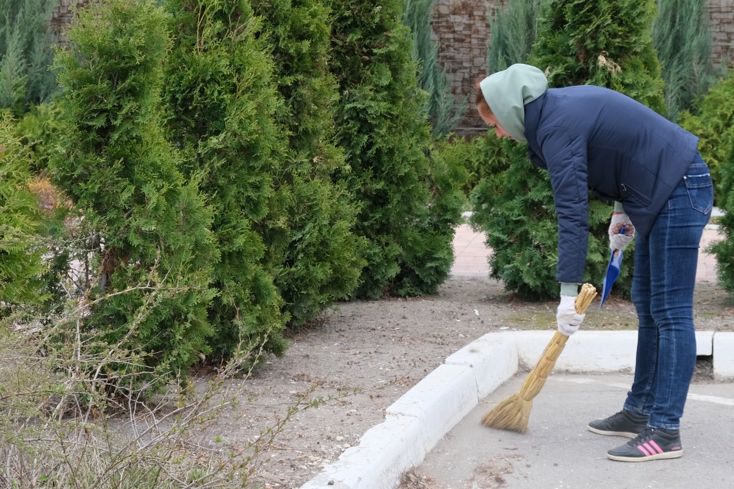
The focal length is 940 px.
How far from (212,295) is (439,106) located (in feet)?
33.6

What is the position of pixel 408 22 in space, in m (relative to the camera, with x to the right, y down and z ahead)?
(0.63, -3.33, 14.04)

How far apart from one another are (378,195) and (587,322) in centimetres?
183

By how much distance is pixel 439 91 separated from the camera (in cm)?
1412

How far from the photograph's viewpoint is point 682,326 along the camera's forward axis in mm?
4166

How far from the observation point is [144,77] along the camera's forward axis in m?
4.06

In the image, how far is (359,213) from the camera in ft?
23.0

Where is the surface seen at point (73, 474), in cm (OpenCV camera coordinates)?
(-92, 72, 292)

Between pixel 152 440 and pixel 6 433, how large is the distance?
53 cm

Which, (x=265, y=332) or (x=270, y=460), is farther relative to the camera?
(x=265, y=332)

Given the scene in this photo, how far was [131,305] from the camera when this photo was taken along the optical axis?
4.08 m

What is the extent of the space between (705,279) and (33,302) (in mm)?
6294

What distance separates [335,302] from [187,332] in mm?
2899

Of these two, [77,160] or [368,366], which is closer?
[77,160]

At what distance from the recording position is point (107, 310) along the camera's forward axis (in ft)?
13.4

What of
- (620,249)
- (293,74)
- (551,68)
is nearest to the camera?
(620,249)

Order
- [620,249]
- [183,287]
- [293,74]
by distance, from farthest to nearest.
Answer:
[293,74]
[620,249]
[183,287]

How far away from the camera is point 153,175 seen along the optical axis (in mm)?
4107

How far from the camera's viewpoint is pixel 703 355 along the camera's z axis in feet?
18.7

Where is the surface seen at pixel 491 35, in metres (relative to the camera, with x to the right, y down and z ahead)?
(1.87, -3.15, 14.08)

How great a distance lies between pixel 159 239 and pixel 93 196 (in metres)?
0.34

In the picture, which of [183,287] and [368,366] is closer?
[183,287]

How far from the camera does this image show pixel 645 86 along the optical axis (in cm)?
682
